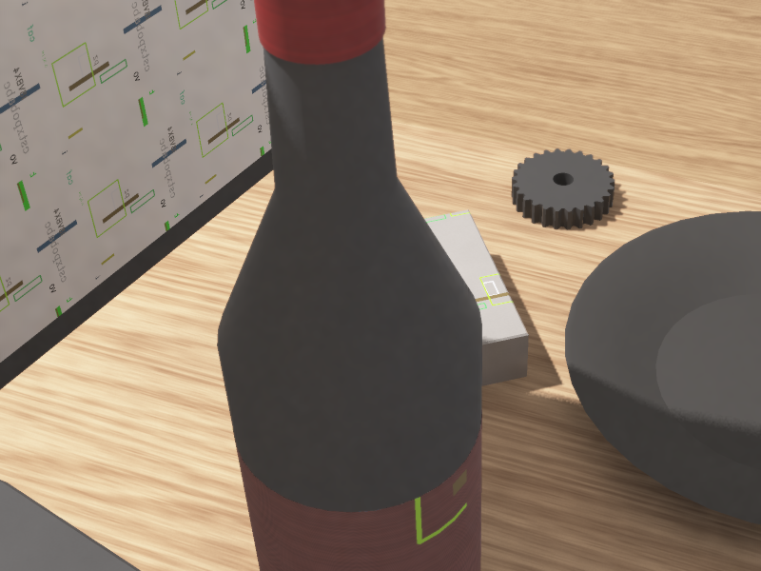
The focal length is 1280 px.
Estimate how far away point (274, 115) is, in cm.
30.8
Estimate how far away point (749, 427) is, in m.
0.568
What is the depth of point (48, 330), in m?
0.448
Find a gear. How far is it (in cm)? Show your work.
Pixel: (562, 188)
Opposite edges: (512, 185), (614, 192)
Span in the image = √((614 − 512)² + (192 − 185)²) = 102 px
True span ≈ 5.4 cm
Distance = focal length × true span ÷ span in the image = 1280 × 5.4 ÷ 102 = 67.8 cm
